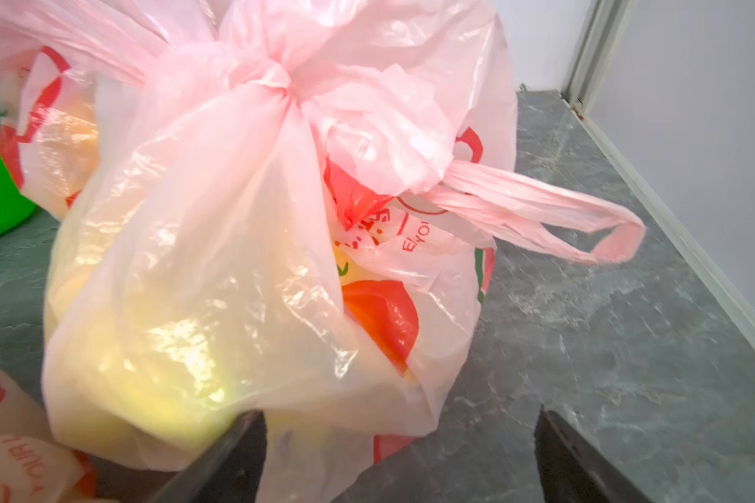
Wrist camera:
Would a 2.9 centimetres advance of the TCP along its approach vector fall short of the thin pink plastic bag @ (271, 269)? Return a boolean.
False
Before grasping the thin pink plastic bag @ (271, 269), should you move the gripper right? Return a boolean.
False
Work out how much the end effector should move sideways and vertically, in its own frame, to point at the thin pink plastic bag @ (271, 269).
Left: 3.5 centimetres / up: 4.5 centimetres
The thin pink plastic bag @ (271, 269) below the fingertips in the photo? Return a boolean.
False
